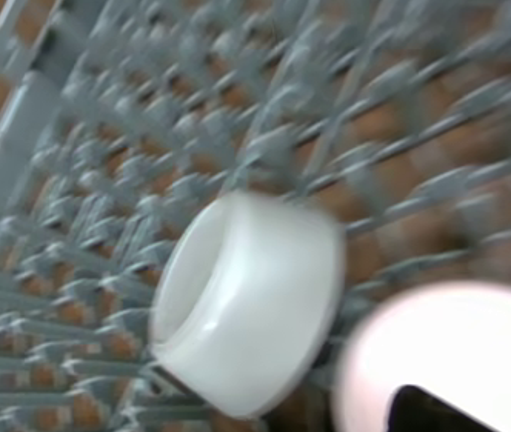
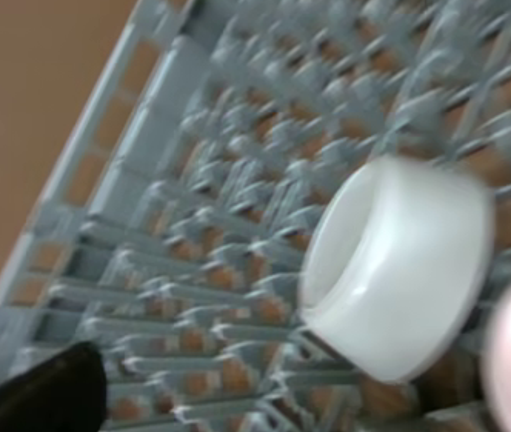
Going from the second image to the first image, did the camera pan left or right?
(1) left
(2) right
(2) right
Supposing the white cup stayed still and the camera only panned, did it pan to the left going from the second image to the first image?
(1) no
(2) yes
(1) no
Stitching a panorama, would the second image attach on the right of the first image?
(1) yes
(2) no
(2) no
